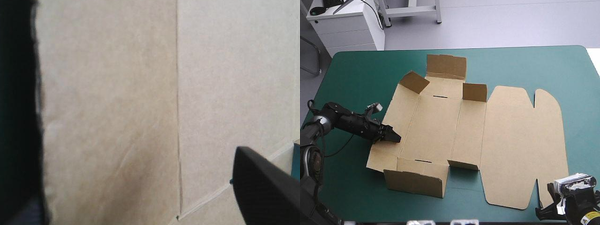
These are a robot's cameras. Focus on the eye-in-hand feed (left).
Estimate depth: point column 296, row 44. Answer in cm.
around 27.2cm
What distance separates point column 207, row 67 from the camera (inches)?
around 7.3in
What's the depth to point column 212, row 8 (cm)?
around 17.8cm
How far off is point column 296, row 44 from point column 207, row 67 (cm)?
around 14.7cm
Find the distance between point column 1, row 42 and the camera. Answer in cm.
around 10.0cm
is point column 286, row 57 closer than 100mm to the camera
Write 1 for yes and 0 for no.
0
